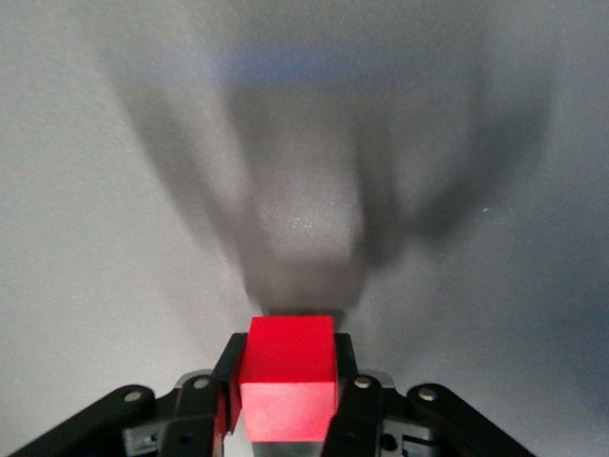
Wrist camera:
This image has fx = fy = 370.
Estimate the distance from the camera to the spot at (203, 39). Report lengths in mm.
approximately 112 mm
Say whether the spot at (299, 428) sits closer to the lens than the spot at (290, 283) does.
yes
Is the spot at (372, 123) more remote from the camera than the spot at (116, 404)?
yes
What's the straight distance from the spot at (372, 123) over to the spot at (299, 428)? Report lengths in mm.
approximately 116 mm
What's the 3D distance the spot at (116, 404) to the spot at (430, 87)? Report lengths in mm.
approximately 136 mm
Please verify whether the lens is less than 60 mm from the spot at (49, 33).
no
What depth would a depth sensor at the camera report for the spot at (430, 87)? Report lengths in mm.
approximately 119 mm
What's the as-the-crow-flies distance from the spot at (203, 39) to the spot at (290, 283)? Report lengths in mm.
approximately 100 mm
